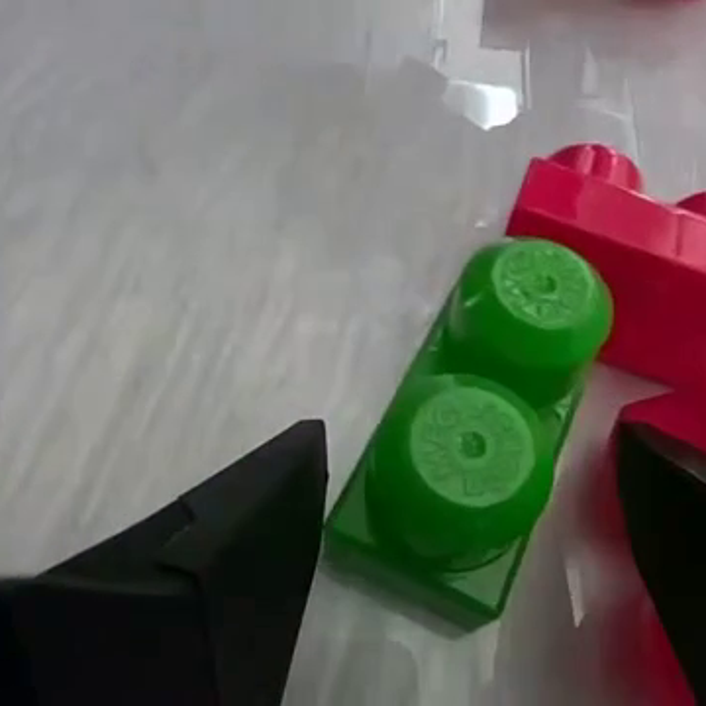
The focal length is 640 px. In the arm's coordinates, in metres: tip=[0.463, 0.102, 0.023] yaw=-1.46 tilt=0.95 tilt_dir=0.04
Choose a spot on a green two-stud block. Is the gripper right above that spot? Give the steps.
Green two-stud block: at (481, 420)
Where the gripper would land: (470, 460)
Offset right in the image ≈ 0.000 m
Offset up in the image ≈ 0.003 m
Image right, in the arm's axes = (cos(yaw), sin(yaw)) = (cos(-1.46), sin(-1.46)) = (0.111, -0.994)
Image up, in the arm's axes = (-sin(yaw), cos(yaw)) = (0.994, 0.111)
Move = offset right · image right + offset up · image up = 0.000 · (0.111, -0.994) + 0.003 · (0.994, 0.111) = (0.003, 0.000) m
Goal = tip + move = (0.463, 0.102) + (0.003, 0.000) = (0.466, 0.102) m
Distance to move = √(0.003² + 0.000²) = 0.003 m
Lined up (within 0.02 m)? 0.003 < 0.02, so yes
